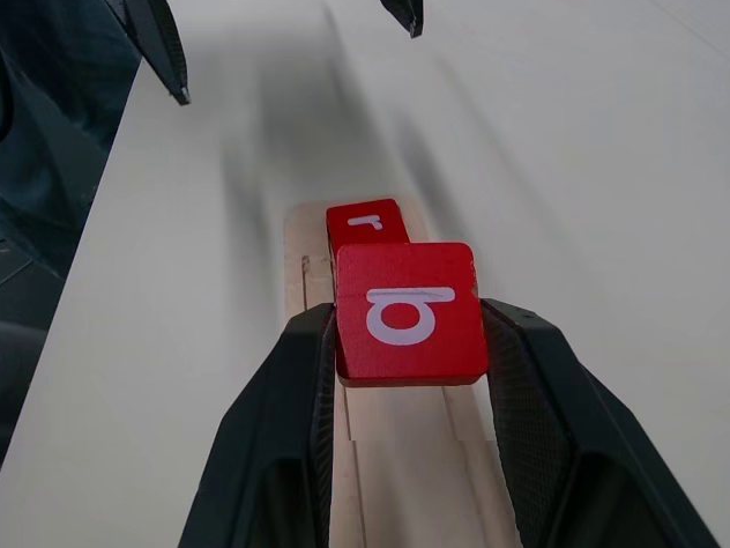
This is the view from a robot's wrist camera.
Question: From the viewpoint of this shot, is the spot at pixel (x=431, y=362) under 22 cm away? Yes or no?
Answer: Yes

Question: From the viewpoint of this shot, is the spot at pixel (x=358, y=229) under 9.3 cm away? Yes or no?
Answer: No

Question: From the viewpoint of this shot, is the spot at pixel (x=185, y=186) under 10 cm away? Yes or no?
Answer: No

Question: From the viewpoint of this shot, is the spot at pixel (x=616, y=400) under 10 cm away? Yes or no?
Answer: Yes

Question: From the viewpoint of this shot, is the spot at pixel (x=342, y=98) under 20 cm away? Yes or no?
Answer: No

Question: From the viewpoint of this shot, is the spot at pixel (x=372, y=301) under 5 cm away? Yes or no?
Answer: No

